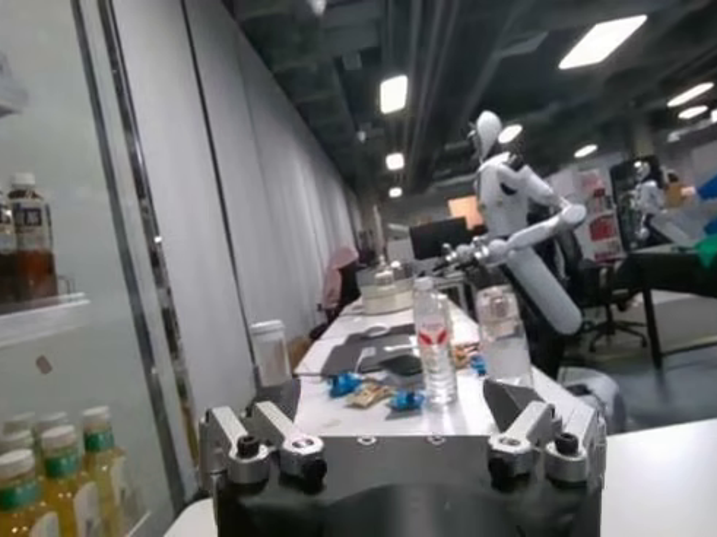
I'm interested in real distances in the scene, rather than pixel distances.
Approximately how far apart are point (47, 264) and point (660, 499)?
2.711 ft

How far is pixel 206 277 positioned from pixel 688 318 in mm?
3655

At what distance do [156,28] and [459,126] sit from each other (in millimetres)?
5448

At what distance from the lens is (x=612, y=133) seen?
24.349ft

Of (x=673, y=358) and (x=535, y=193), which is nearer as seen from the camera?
(x=535, y=193)

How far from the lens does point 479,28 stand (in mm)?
5462

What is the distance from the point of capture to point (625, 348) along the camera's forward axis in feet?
11.567

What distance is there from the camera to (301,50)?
5.241 metres

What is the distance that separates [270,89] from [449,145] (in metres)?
2.996

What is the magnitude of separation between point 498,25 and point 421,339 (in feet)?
18.046

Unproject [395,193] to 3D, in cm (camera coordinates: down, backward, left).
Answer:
(-116.3, -750.4, -57.0)

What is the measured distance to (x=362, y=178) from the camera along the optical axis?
25.041 ft

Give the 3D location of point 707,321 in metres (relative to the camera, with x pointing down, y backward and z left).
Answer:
(0.404, -3.590, -2.648)

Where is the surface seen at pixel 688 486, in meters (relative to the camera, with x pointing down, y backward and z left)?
(0.219, -0.473, -0.332)

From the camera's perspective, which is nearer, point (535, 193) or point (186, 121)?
point (535, 193)

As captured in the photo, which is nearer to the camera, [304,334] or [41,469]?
[41,469]

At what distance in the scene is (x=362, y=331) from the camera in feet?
5.920

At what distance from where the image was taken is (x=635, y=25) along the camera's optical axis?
519.4 cm

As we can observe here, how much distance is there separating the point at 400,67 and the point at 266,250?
3383mm

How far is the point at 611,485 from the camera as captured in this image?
50.3 cm

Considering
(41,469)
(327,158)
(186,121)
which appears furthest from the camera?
(327,158)

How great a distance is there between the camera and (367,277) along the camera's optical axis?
7.606 feet

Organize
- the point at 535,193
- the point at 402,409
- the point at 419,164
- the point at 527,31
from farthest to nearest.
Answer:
the point at 419,164
the point at 527,31
the point at 535,193
the point at 402,409
